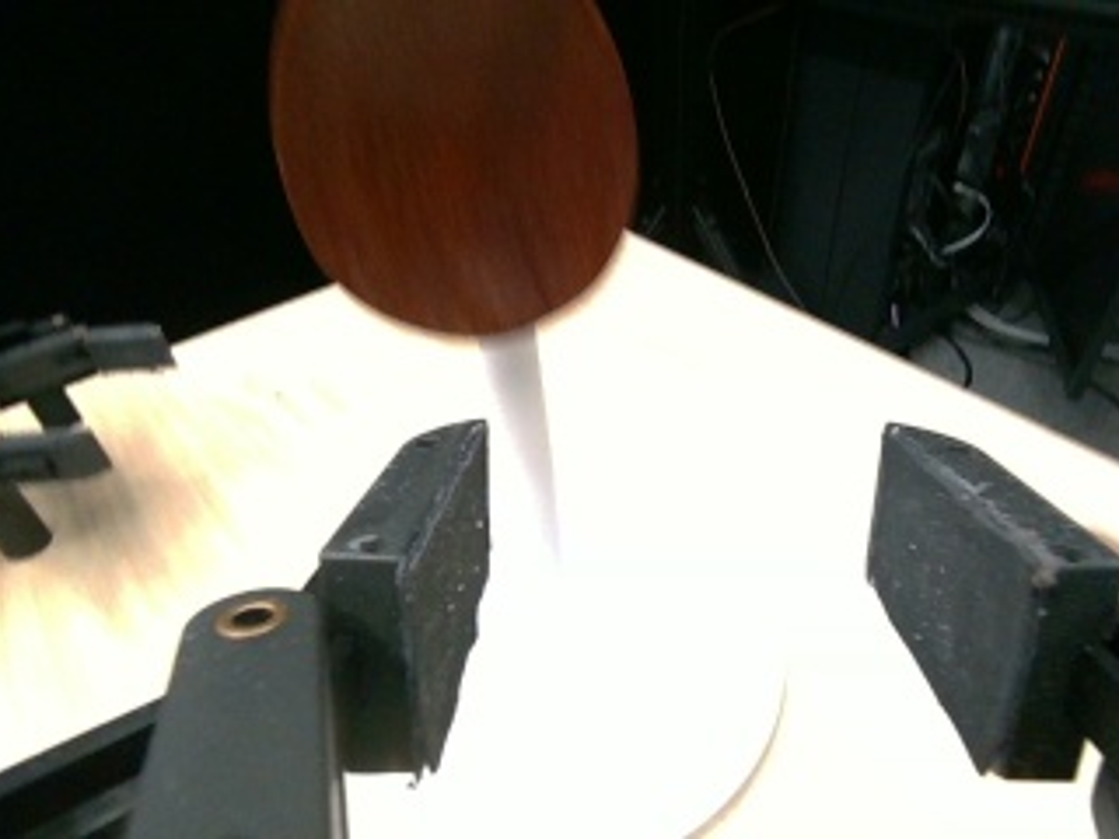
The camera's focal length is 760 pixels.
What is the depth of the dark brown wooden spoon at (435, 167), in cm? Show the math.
Actual size: about 7.8 cm
Endpoints: (281, 167), (634, 167)
Size in the image = 634 - 281 = 353 px
Distance = focal length * actual size / size in the image = 760 * 7.8 / 353 = 16.8 cm
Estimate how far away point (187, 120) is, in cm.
98.0
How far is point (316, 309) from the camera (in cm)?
60.5
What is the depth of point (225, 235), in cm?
107.4
